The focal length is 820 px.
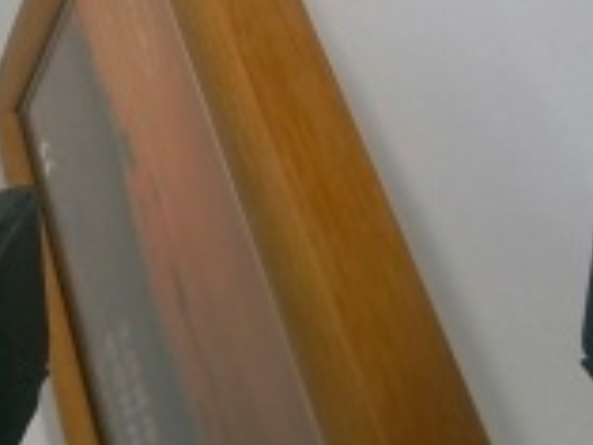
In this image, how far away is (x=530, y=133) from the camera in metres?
0.265

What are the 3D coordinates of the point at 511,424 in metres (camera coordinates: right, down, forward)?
(0.058, 0.055, 0.231)

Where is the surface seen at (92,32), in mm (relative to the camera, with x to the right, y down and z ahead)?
(-47, -44, 183)

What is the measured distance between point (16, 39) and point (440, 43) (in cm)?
13.6

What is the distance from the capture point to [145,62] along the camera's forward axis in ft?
0.533

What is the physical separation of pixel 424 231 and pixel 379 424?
0.140 metres

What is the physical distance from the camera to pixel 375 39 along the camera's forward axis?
0.272 metres

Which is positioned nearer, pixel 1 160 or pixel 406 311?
pixel 406 311

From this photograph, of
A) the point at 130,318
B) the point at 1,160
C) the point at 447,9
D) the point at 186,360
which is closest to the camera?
the point at 186,360

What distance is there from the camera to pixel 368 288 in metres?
0.122

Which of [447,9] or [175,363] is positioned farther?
[447,9]

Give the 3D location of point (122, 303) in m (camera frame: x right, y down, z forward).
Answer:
(-0.039, 0.018, 0.183)

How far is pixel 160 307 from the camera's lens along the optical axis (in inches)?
6.58

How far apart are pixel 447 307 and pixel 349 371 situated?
131 mm

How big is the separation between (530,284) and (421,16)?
9.6 cm

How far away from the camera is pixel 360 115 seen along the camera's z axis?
26.1 cm

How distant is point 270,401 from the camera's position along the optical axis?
133 mm

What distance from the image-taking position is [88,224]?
7.66 inches

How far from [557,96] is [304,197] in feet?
0.564

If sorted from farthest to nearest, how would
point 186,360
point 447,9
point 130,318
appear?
point 447,9 → point 130,318 → point 186,360

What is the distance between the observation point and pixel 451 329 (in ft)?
0.784

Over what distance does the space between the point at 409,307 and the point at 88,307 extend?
102 millimetres
